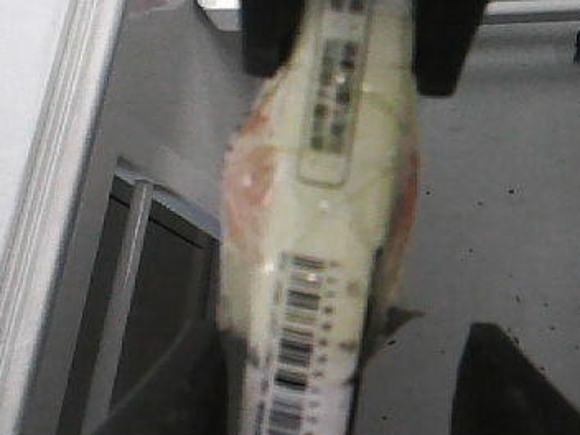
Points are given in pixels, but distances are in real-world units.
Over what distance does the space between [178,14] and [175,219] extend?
0.11 meters

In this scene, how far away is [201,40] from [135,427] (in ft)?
1.33

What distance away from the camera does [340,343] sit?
0.320 feet

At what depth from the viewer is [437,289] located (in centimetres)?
106.6

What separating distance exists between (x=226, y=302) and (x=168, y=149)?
1.065 ft

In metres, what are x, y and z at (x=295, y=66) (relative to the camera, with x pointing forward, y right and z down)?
(0.095, 0.001, -0.018)

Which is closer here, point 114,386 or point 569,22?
point 114,386

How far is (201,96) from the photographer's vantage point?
1.542ft

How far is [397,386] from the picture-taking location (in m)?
1.04

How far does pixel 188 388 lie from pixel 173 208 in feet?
1.15

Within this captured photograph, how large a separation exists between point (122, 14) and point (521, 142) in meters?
0.87

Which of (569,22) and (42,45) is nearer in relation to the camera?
(42,45)

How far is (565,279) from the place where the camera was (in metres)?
1.02

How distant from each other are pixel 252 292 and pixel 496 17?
1.04 metres

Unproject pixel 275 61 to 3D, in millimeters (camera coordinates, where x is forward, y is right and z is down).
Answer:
(97, -2, -19)

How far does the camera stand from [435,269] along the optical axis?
1074mm

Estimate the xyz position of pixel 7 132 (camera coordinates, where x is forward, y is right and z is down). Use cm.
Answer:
(28.2, -9.5, -2.9)

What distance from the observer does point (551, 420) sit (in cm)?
8.8

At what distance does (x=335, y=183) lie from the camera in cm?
9.4

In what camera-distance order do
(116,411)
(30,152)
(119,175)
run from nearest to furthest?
(116,411) → (30,152) → (119,175)

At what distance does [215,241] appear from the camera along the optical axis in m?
0.49

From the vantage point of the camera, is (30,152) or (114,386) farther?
(114,386)

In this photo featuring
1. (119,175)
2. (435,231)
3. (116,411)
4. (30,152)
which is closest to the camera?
(116,411)
